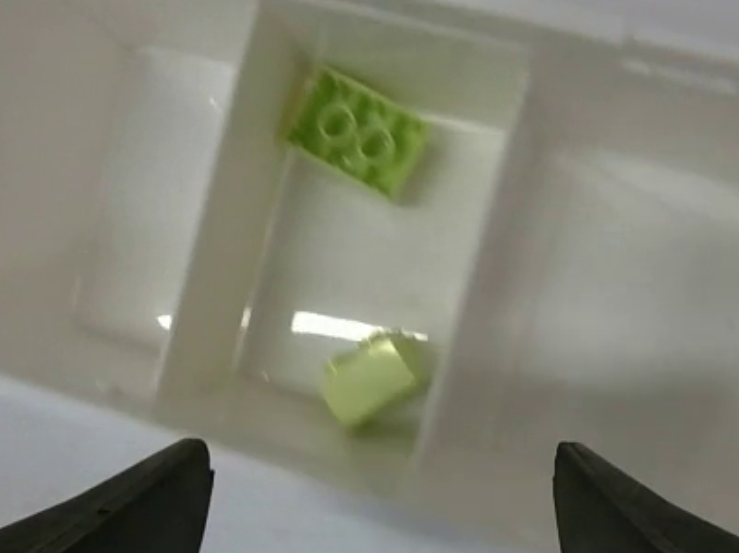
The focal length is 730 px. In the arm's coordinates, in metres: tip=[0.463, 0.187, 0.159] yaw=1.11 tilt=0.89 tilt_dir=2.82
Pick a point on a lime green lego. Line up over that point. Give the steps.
Lime green lego: at (347, 126)
Spot straight below the gripper: (429, 430)
Gap right in the picture ≈ -0.035 m
Gap up in the picture ≈ 0.106 m
Picture right, in the arm's axes = (cos(yaw), sin(yaw)) = (cos(1.11), sin(1.11)) = (0.445, 0.896)
Picture up, in the arm's axes = (-sin(yaw), cos(yaw)) = (-0.896, 0.445)
Move = gap right * picture right + gap up * picture up = -0.035 * (0.445, 0.896) + 0.106 * (-0.896, 0.445) = (-0.111, 0.016) m
Goal = tip + move = (0.463, 0.187) + (-0.111, 0.016) = (0.352, 0.203) m
Distance to move = sqrt((-0.111)^2 + 0.016^2) = 0.112 m
Lined up to begin with (within 0.02 m)? 0.112 >= 0.02, so no
